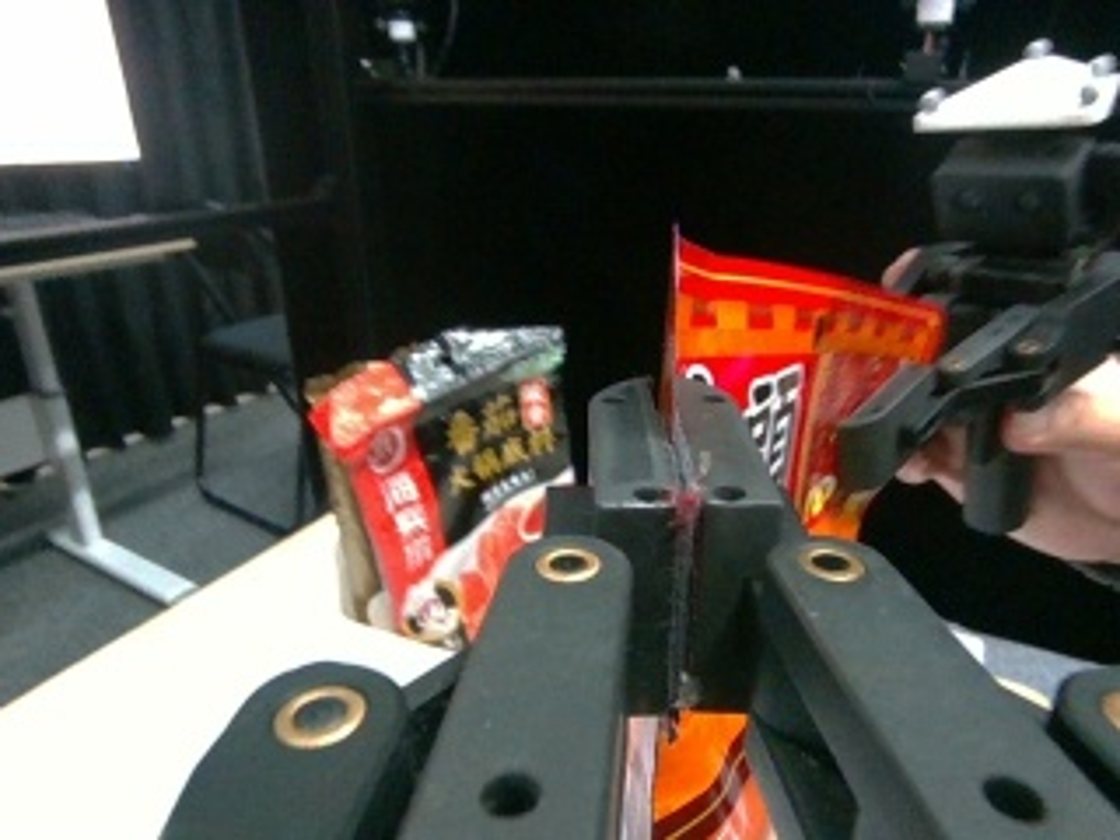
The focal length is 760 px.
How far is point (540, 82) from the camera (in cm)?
120.0
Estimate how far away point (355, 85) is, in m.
1.36
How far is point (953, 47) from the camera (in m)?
1.00
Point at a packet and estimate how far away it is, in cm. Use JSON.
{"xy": [442, 428], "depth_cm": 42.2}
